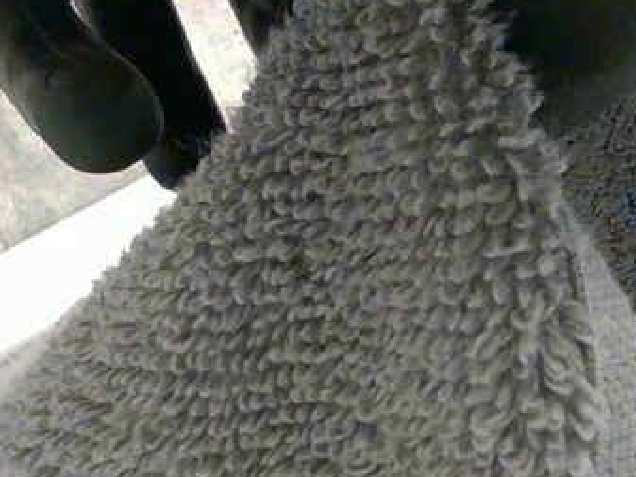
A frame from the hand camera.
Operator: What is the Euclidean distance between point (127, 212) and point (99, 202) in centimeters? Answer in a sentence.
Robot: I'd say 5.0 centimeters.
Operator: Tell me how far into the scene point (99, 202) sits, measured from the camera. [centimeters] Answer in a sentence.
Robot: It's roughly 63.9 centimeters from the lens.
Operator: the depth at point (127, 212) in centimeters? Tell me briefly.
Robot: Roughly 60.4 centimeters from the viewpoint.
